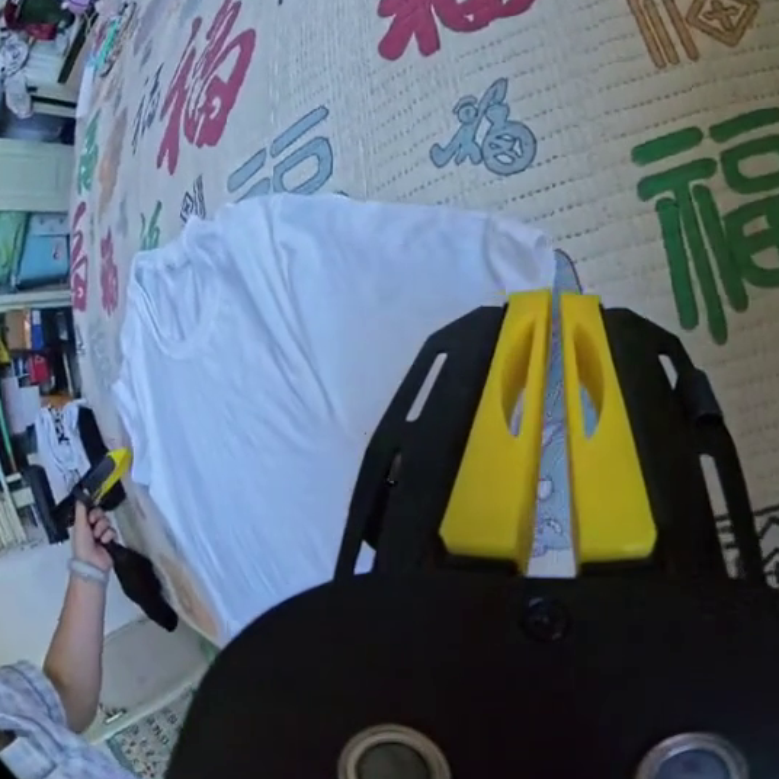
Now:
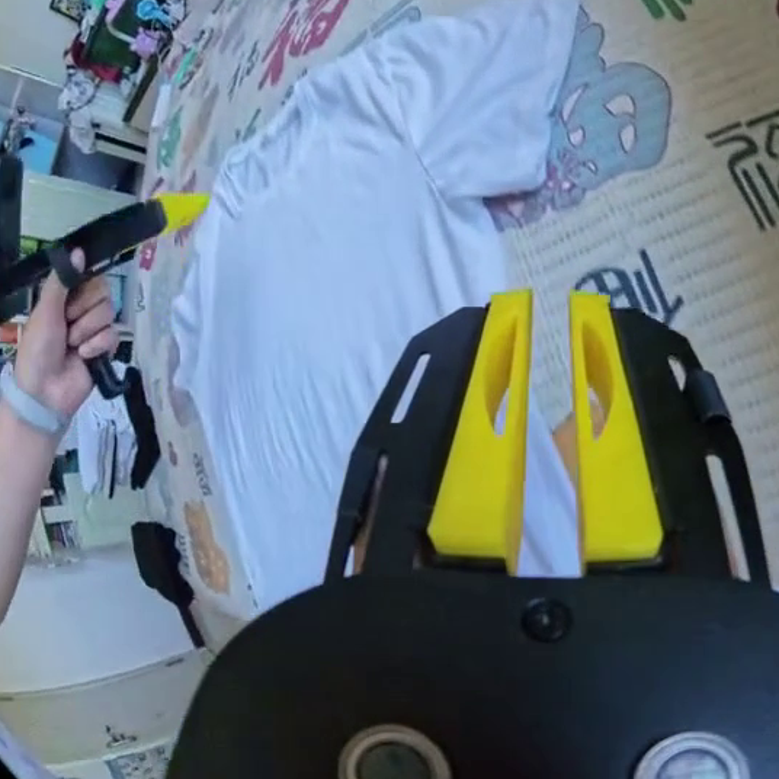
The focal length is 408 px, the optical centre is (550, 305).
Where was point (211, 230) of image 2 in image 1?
[136, 328]
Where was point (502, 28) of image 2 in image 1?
[449, 259]
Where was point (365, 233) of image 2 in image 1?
[305, 471]
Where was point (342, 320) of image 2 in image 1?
[299, 533]
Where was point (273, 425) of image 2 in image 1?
[247, 567]
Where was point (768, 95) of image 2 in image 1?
out of view
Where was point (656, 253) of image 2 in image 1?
hidden
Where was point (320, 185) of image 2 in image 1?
[242, 377]
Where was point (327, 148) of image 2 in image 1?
[241, 331]
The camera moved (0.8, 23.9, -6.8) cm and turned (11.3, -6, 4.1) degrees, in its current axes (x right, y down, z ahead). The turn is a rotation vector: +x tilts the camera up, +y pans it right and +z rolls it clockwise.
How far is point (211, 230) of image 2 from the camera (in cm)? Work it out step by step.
Same point in image 1: (136, 328)
Lens distortion: too large to triangulate
Estimated depth ≈ 44.6 cm
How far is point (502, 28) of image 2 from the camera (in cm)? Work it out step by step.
Same point in image 1: (449, 259)
Lens distortion: too large to triangulate
Estimated depth ≈ 27.9 cm
